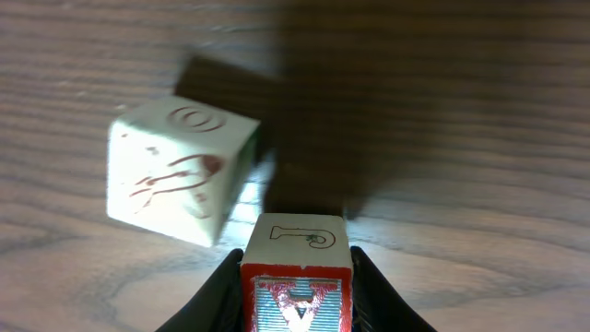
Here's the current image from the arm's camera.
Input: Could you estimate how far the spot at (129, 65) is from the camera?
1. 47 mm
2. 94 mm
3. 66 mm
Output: 2
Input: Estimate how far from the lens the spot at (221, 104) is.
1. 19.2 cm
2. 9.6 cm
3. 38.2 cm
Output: 2
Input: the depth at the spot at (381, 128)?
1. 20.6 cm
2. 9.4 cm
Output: 2
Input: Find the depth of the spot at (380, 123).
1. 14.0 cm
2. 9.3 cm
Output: 2
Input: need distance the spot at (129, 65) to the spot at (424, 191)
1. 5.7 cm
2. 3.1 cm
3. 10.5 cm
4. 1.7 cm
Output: 3
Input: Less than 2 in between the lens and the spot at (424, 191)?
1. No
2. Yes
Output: 1
